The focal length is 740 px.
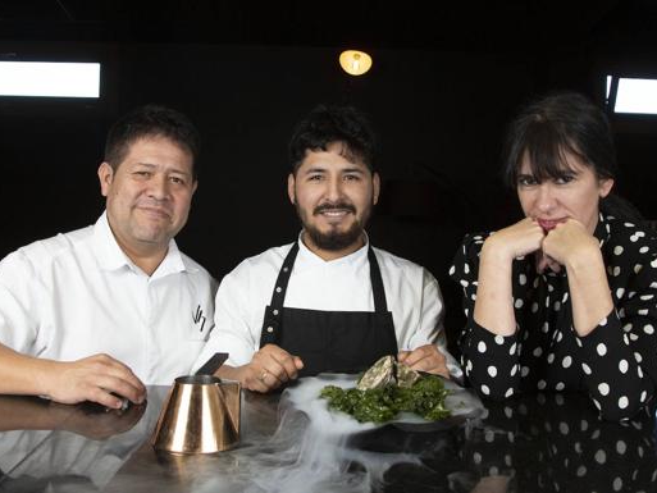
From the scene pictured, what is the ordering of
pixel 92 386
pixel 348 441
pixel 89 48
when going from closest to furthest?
pixel 348 441 → pixel 92 386 → pixel 89 48

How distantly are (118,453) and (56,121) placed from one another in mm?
1791

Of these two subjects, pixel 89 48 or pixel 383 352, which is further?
pixel 89 48

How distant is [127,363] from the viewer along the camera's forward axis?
1.43 m

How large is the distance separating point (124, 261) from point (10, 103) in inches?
44.9

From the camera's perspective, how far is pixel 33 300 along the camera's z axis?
1.36 m

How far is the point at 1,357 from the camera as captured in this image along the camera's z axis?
1062 millimetres

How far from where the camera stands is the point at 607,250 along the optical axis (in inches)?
48.1

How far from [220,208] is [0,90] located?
0.78m

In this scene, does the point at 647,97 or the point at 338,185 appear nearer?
the point at 338,185

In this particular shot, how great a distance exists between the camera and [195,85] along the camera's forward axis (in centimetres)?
232

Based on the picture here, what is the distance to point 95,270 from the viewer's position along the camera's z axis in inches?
57.3

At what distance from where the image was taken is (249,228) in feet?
7.69

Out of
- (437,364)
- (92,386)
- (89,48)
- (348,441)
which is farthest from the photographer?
(89,48)

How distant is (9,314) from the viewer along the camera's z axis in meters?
1.31

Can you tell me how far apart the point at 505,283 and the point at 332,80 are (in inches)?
53.7

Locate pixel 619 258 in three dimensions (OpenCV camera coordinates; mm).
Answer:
(465, 18, 1199)

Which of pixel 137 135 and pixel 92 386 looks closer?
pixel 92 386

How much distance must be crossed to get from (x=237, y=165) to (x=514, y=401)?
1457 mm

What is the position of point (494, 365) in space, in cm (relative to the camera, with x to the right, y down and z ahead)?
(25, 18, 110)

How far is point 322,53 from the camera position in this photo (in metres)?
2.32

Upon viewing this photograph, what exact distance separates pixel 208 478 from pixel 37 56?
197cm

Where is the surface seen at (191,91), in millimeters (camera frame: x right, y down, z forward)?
(-431, -488, 2326)
